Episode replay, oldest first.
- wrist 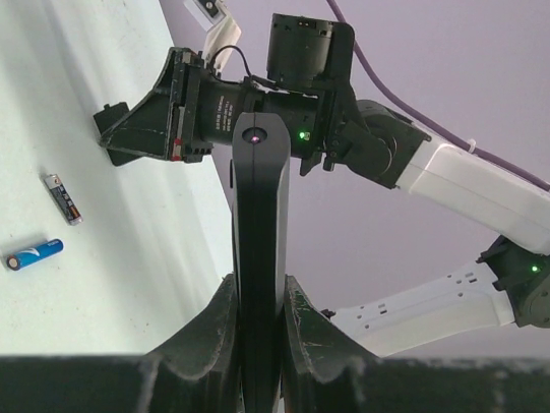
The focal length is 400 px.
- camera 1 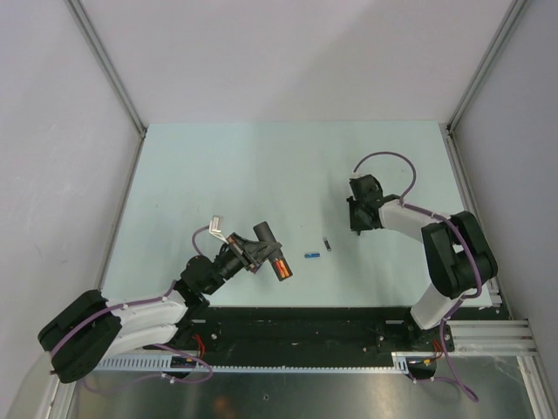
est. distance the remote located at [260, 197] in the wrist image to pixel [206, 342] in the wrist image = 0.03 metres
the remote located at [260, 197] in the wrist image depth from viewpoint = 0.08 metres
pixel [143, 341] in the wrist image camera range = 0.36 metres
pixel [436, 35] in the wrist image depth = 0.72 metres
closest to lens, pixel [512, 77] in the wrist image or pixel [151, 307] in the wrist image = pixel [151, 307] in the wrist image
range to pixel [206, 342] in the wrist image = 0.08 metres
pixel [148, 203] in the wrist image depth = 0.45 metres
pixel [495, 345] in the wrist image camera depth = 0.77 metres
